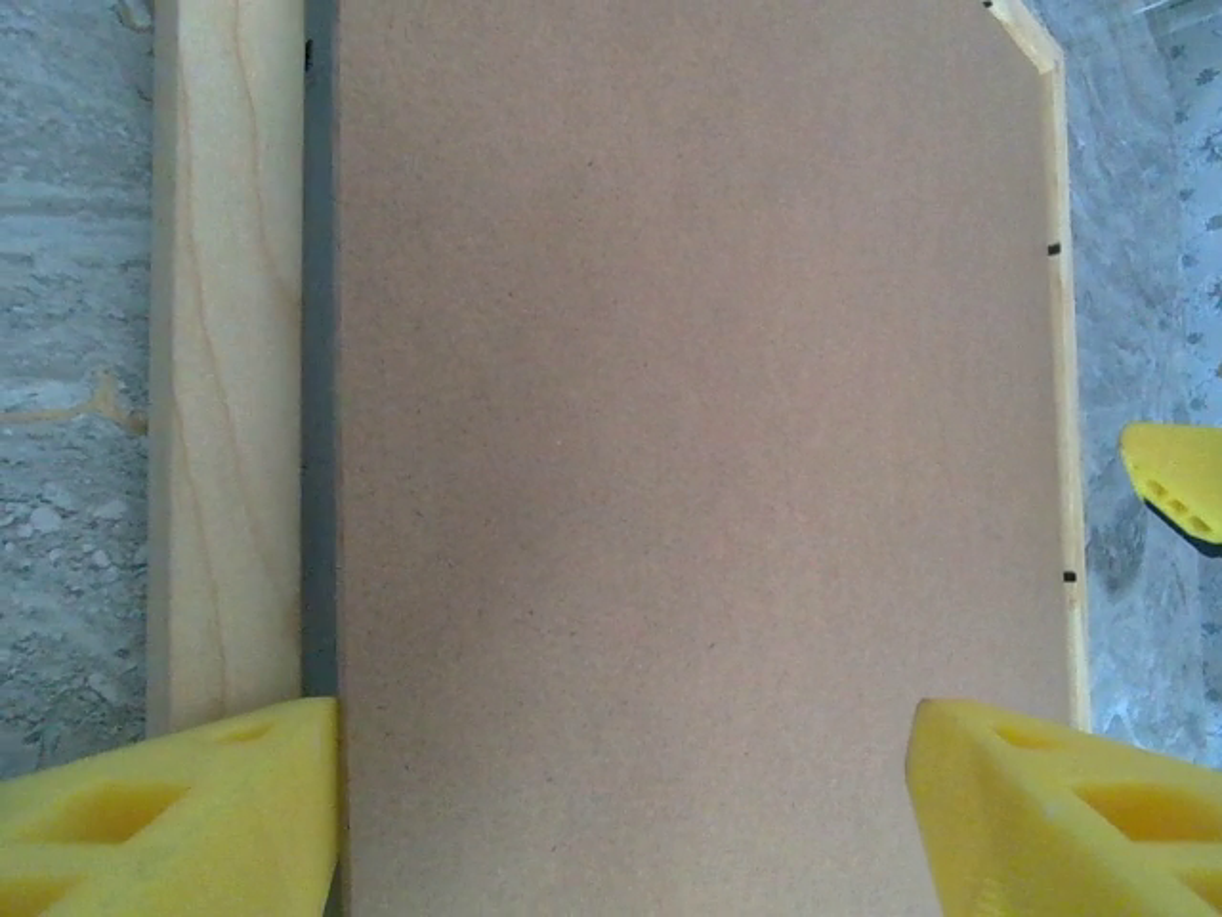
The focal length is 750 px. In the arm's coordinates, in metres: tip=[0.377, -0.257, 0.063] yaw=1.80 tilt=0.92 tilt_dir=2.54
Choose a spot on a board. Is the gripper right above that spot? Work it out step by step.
Board: pixel (707, 383)
Spot straight below the gripper: (484, 702)
Gap right in the picture ≈ 0.054 m
Gap up in the picture ≈ 0.059 m
Picture right, in the arm's axes = (cos(yaw), sin(yaw)) = (cos(1.80), sin(1.80)) = (-0.227, 0.974)
Picture up, in the arm's axes = (-sin(yaw), cos(yaw)) = (-0.974, -0.227)
Move = gap right * picture right + gap up * picture up = 0.054 * (-0.227, 0.974) + 0.059 * (-0.974, -0.227) = (-0.070, 0.039) m
Target = tip + move = (0.377, -0.257) + (-0.070, 0.039) = (0.307, -0.218) m
Distance to move = sqrt((-0.070)^2 + 0.039^2) = 0.080 m
Lined up (within 0.02 m)? 0.080 >= 0.02, so no
